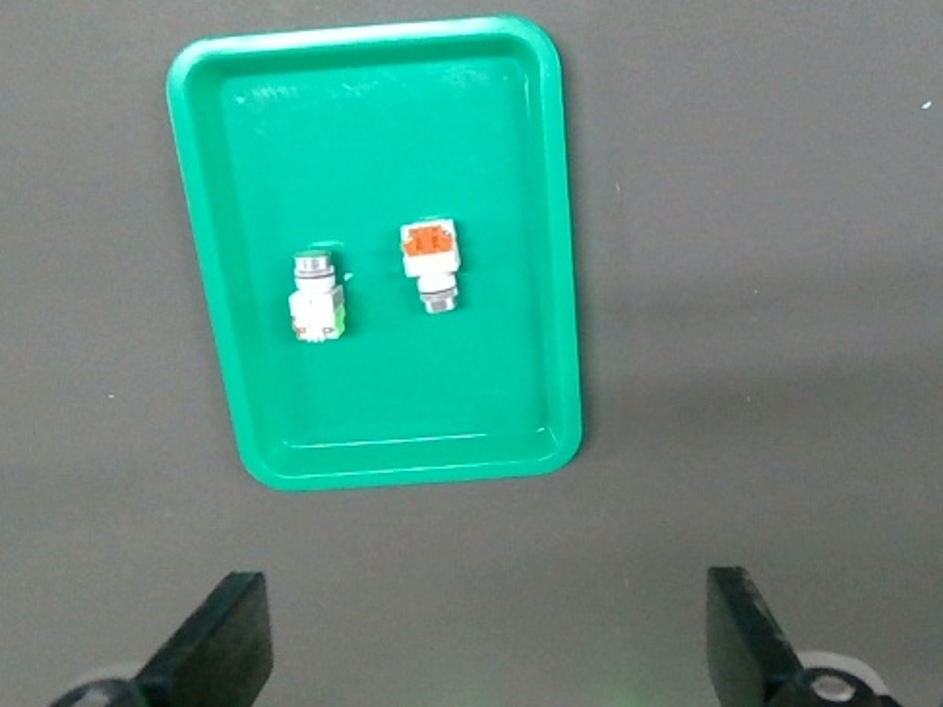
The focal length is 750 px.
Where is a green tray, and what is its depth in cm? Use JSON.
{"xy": [320, 138], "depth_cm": 53.3}
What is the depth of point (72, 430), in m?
0.595
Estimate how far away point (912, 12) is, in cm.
51.3
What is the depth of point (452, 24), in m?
0.493
